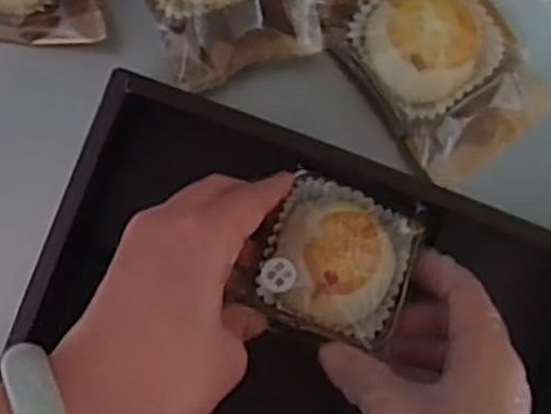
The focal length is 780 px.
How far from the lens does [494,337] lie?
0.320 m

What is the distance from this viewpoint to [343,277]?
0.345m

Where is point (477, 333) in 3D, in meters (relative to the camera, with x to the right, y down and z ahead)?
(0.084, 0.052, 0.322)

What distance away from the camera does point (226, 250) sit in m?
0.293

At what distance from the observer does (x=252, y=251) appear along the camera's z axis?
1.155ft

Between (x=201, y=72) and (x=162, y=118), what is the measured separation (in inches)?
1.22

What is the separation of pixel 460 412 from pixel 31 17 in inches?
10.92

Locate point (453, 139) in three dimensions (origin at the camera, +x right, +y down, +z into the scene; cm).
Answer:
(8.9, -3.4, 38.9)

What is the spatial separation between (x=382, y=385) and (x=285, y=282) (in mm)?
60

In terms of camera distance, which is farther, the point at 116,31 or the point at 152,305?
the point at 116,31

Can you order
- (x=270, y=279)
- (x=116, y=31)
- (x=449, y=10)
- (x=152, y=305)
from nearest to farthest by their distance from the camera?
(x=152, y=305) < (x=270, y=279) < (x=449, y=10) < (x=116, y=31)

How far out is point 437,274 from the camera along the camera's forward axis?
0.350 meters

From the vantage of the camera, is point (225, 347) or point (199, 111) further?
point (199, 111)

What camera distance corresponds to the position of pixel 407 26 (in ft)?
1.220

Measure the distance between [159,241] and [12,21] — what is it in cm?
16.0

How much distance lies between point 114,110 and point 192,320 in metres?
0.127

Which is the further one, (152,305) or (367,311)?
(367,311)

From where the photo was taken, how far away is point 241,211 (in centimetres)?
31.2

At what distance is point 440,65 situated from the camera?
1.238 ft

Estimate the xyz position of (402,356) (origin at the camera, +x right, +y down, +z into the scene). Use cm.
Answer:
(5.8, 6.8, 35.9)

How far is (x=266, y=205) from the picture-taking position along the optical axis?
0.329m

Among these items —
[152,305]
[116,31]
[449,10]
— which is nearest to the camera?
[152,305]

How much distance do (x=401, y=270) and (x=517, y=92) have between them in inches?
4.67
